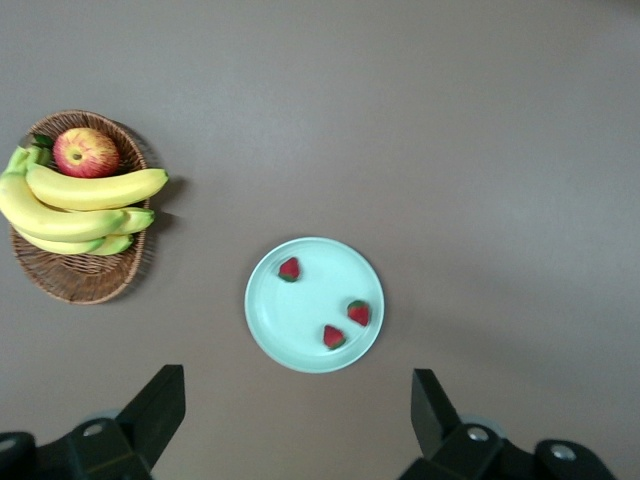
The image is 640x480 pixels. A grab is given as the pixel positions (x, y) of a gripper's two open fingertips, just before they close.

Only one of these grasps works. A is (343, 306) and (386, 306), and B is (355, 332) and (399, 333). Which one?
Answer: A

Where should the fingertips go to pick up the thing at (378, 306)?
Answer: [[334, 308], [393, 322]]

